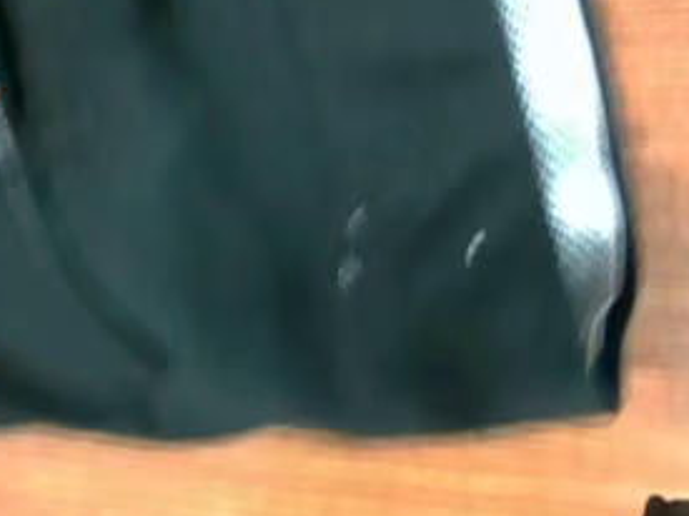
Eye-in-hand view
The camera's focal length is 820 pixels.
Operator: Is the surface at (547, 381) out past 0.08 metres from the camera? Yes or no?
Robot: Yes.
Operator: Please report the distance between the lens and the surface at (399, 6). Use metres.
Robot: ~0.151 metres.
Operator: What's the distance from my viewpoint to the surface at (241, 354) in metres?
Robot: ~0.188 metres.
